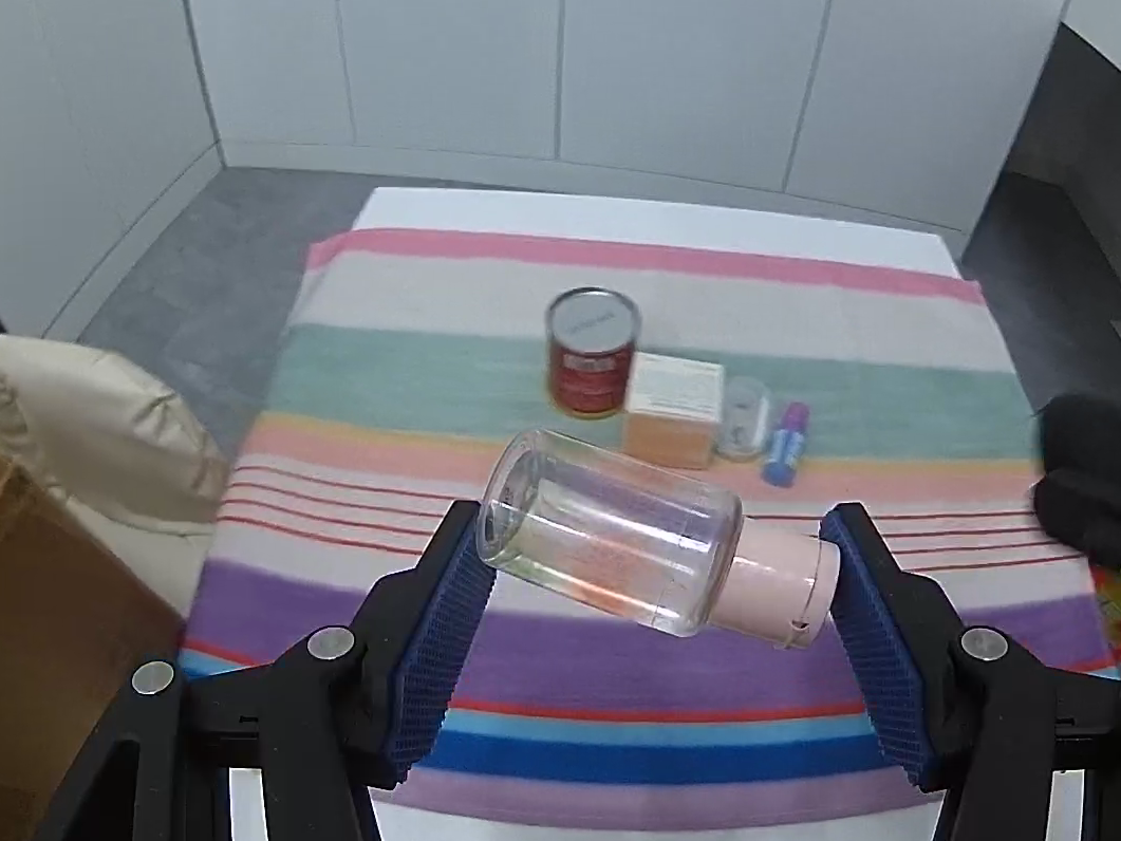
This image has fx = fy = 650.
Of the two objects, the pink cap seen at [777, 593] and the red can seen at [590, 325], the one with the shorter real length is the pink cap.
The position of the pink cap seen at [777, 593], relative to the striped cloth seen at [413, 349] in the camera's left/right, up/down and forward/back directions, is 7.3in to the right, 1.6in down and 12.9in back.
In distance from the camera, the pink cap seen at [777, 593] compared with the red can seen at [590, 325] is closer.
With respect to the pink cap seen at [777, 593], the red can seen at [590, 325] is positioned to the left in the frame.
For the red can seen at [590, 325] versus the pink cap seen at [777, 593] in the camera frame, the vertical direction is up.
